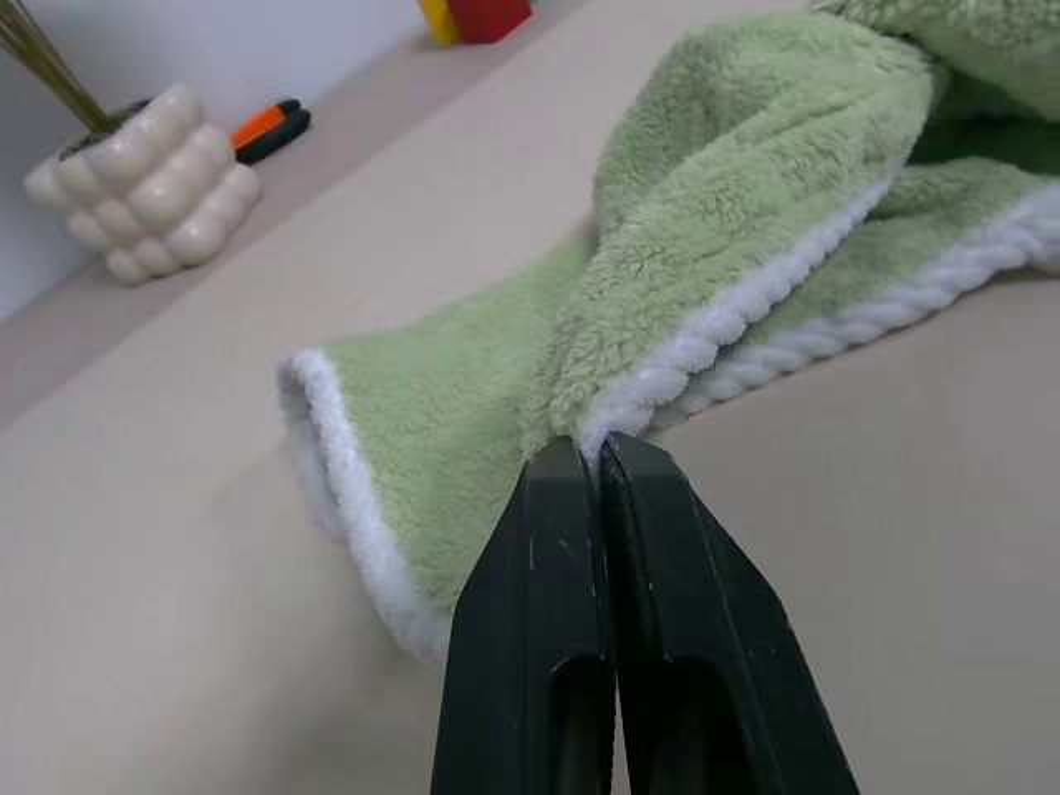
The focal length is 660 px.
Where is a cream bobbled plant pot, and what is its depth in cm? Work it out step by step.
Location: (153, 197)
Edge pixels: (80, 245), (227, 137)
Apparent size = √((227 - 80)² + (245 - 137)²) = 182 px
Physical size ≈ 10.7 cm
Depth = focal length × physical size / apparent size = 660 × 10.7 / 182 = 38.8 cm
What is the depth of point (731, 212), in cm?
12.2
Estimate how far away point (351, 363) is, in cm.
17.2
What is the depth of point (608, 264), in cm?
11.7
